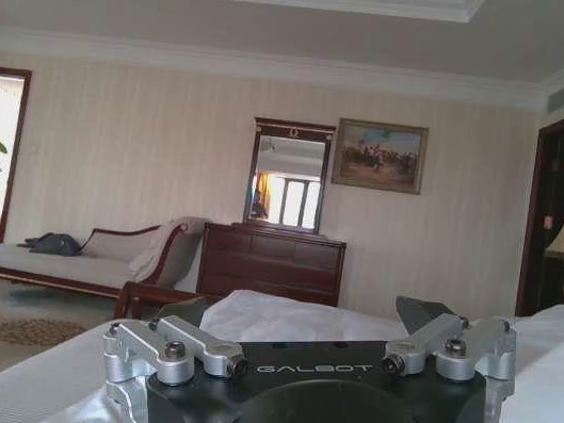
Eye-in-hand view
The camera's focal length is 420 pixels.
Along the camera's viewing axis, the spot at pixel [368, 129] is 3.7 m out.
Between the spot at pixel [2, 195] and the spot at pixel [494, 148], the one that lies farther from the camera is the spot at pixel [2, 195].
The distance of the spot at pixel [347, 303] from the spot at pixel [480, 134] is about 1.9 m.
